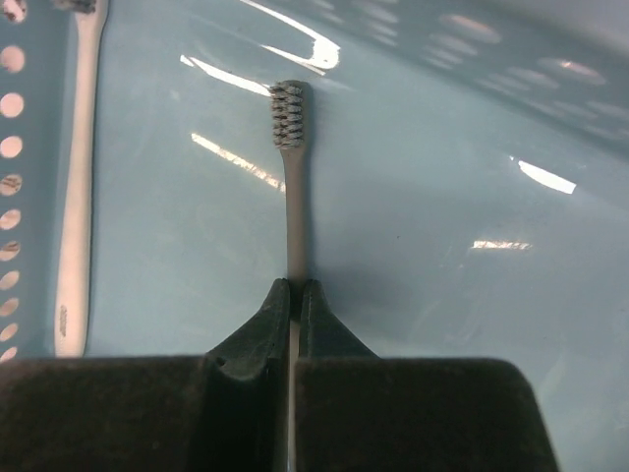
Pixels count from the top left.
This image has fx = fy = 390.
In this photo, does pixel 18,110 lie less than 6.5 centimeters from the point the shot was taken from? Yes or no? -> no
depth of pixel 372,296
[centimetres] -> It's roughly 14.7 centimeters from the lens.
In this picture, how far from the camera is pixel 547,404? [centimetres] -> 14.8 centimeters, roughly.
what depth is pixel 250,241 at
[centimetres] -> Pixel 250,241 sits about 14.9 centimeters away.
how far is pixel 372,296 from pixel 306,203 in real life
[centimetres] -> About 4.4 centimeters, straight-line.
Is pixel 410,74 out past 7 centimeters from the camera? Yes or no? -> yes
